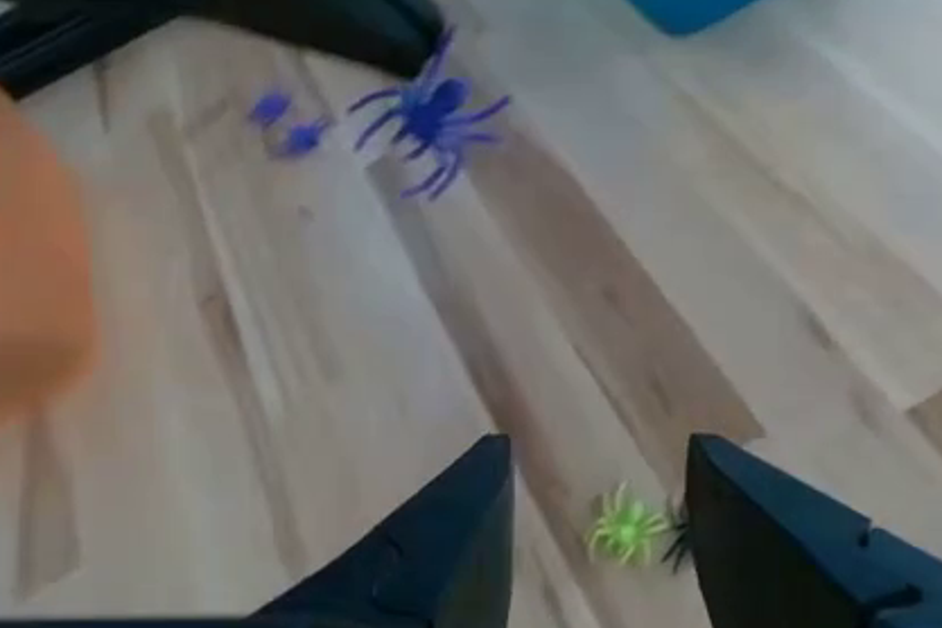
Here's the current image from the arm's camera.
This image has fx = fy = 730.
Do I correct left or right to get aligned with the yellow-green plastic spider at pixel x=629, y=522? Return JSON.

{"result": "right"}

Per the end effector's camera, does it need to go up or down to point at the yellow-green plastic spider at pixel x=629, y=522? Return JSON.

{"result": "down"}

Project the fingertip-to-yellow-green plastic spider at pixel x=629, y=522 vector onto the approach axis: how long is it (mm)? Return JSON.

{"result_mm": 130}

